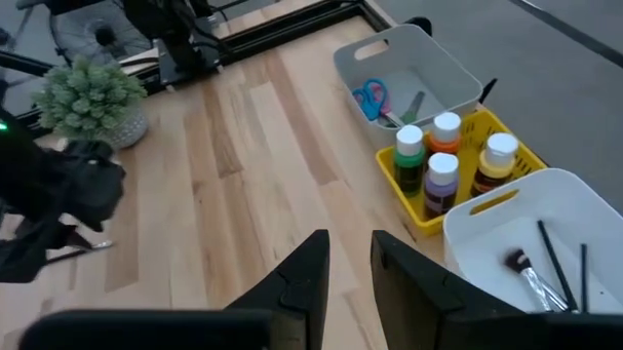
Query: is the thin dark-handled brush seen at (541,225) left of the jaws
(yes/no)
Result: no
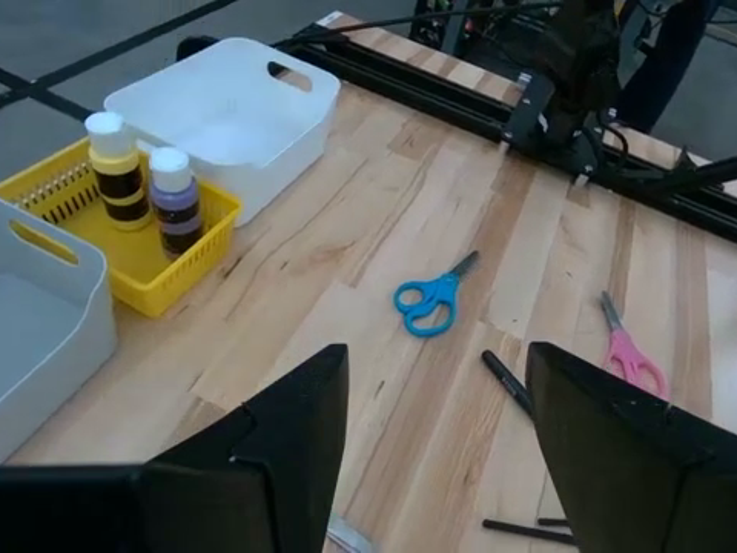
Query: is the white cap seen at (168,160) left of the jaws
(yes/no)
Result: yes
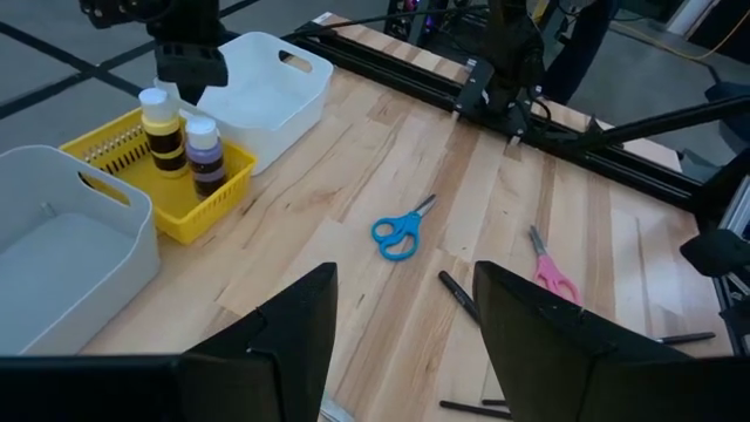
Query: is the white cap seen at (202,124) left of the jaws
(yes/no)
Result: yes
